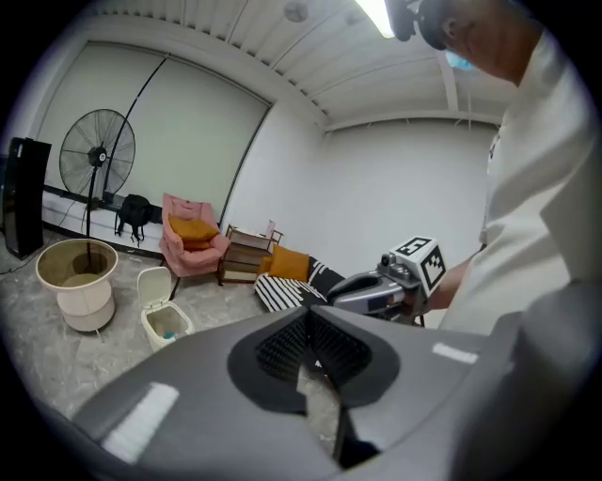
(1) What's the camera depth reading for the spot at pixel x=398, y=313?
Solution: 0.19 metres
(2) Of the spot at pixel x=293, y=252 and the spot at pixel x=403, y=237, which is a longer way from the camera?
Solution: the spot at pixel x=293, y=252
(3) The spot at pixel x=398, y=313 to the spot at pixel x=361, y=188, how far?
Solution: 1.74 metres
(4) How much more distant from the viewpoint is the spot at pixel x=301, y=212 than the spot at pixel x=361, y=188?
Solution: 0.70 metres
(5) how far away is the spot at pixel x=258, y=220 from the camera in this shot
Solution: 2.04 metres
(6) Tell me the distance between the camera and the spot at pixel x=210, y=279.
Solution: 1.56 metres
